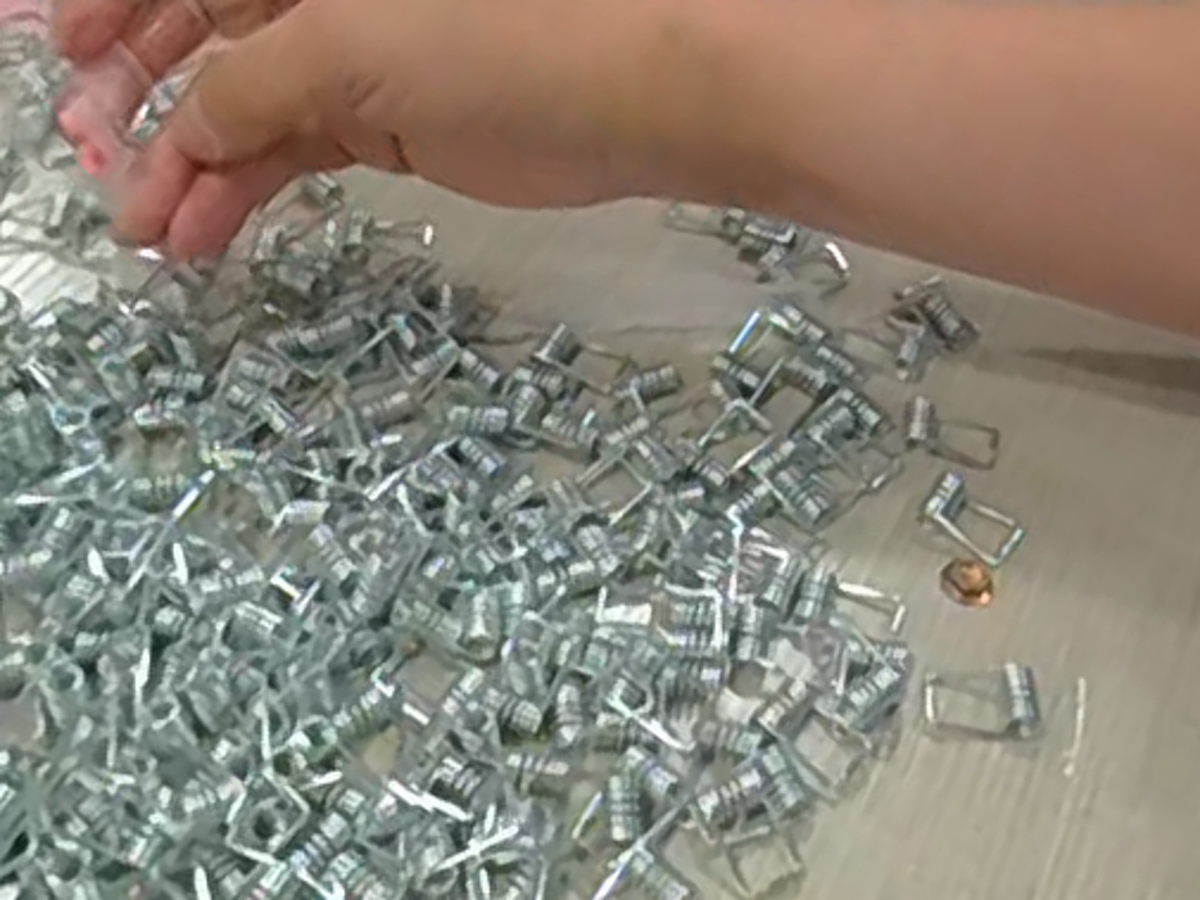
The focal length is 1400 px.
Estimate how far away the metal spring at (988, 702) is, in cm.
28.5
